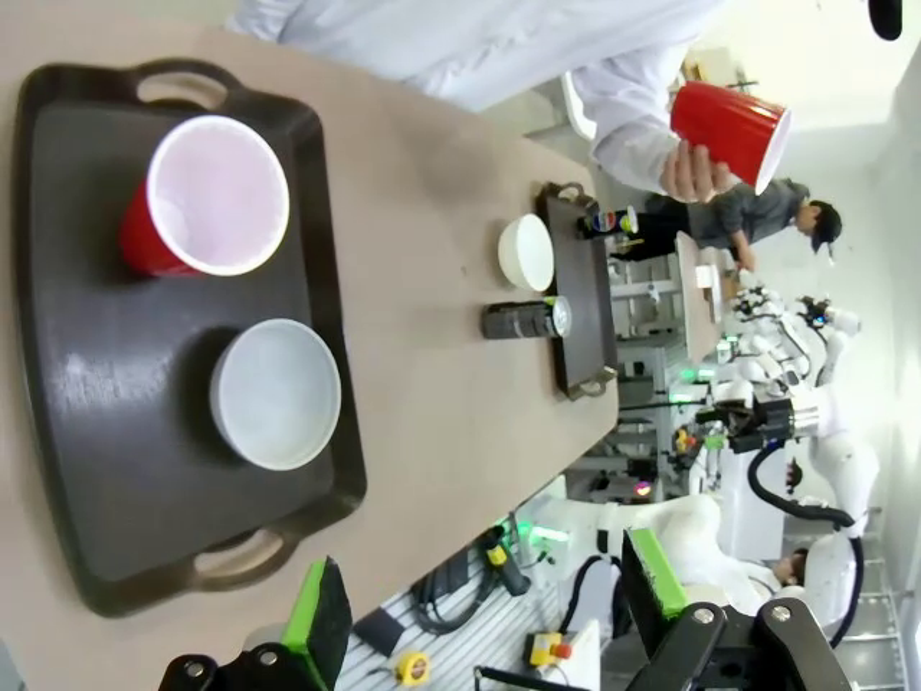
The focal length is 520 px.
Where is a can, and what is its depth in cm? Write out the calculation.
Location: (544, 317)
Edges: (481, 319), (570, 317)
Size in the image = √((570 - 481)² + (319 - 317)²) = 89 px
Real size ≈ 11.8 cm
Distance from the camera = focal length × real size / size in the image = 520 × 11.8 / 89 = 68.9 cm
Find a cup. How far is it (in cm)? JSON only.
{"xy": [209, 209], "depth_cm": 34.6}
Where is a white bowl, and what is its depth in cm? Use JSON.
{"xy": [525, 248], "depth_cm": 72.8}
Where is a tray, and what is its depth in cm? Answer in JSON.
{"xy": [148, 488], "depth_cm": 32.6}
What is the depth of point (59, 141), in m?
0.270
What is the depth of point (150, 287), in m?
0.336
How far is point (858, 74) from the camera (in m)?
3.156
